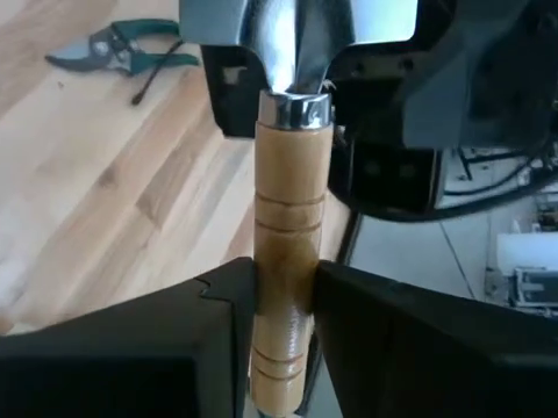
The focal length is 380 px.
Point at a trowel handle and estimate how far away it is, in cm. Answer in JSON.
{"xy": [295, 127], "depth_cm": 8.5}
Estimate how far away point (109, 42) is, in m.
0.353
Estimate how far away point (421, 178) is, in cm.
18.5
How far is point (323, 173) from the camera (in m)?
0.092
